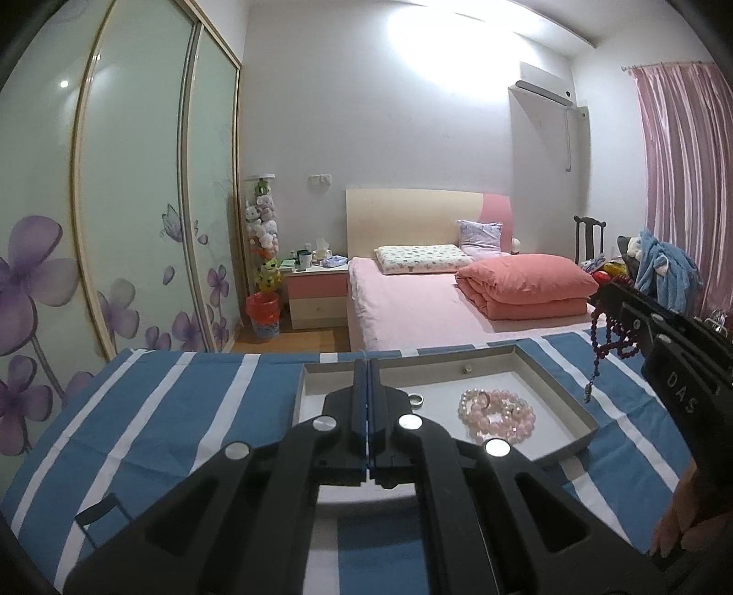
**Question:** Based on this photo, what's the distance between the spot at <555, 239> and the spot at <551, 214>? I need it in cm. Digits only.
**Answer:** 27.9

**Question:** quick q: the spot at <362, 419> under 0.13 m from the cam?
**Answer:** yep

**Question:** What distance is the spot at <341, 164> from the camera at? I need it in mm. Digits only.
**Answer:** 2080

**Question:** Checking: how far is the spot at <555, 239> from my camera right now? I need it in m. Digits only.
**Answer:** 2.484

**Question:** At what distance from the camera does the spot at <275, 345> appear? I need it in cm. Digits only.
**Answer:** 189.8

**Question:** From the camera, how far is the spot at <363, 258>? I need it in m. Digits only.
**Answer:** 2.250

